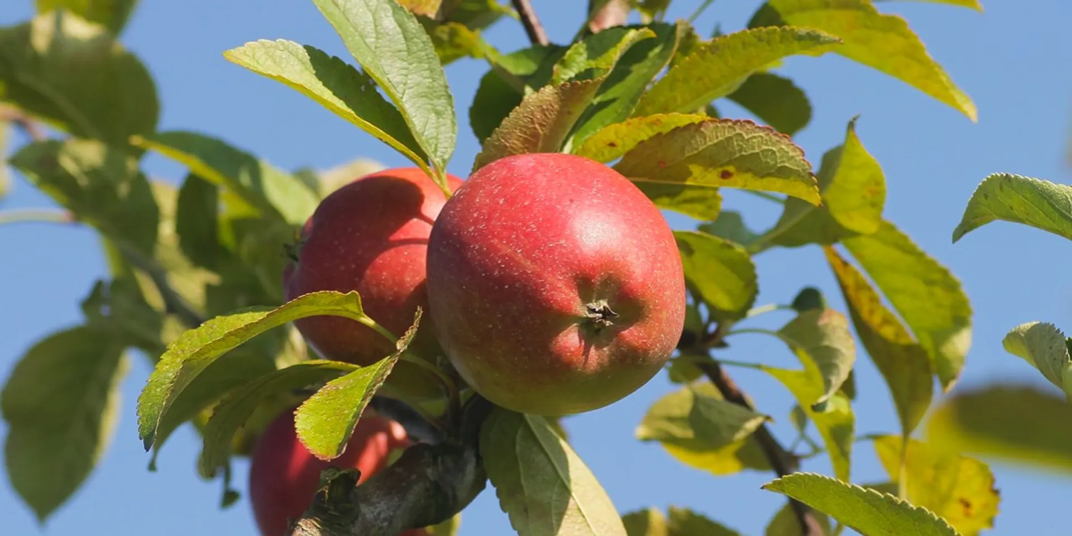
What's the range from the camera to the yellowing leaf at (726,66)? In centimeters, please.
52.1 cm.

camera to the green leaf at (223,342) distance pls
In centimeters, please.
43.5 cm.

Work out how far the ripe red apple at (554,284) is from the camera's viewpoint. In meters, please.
0.444 m.

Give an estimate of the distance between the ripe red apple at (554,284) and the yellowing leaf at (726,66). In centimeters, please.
11.6 cm.

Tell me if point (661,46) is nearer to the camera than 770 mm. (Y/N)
Y.

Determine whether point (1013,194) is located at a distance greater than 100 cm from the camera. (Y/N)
N.

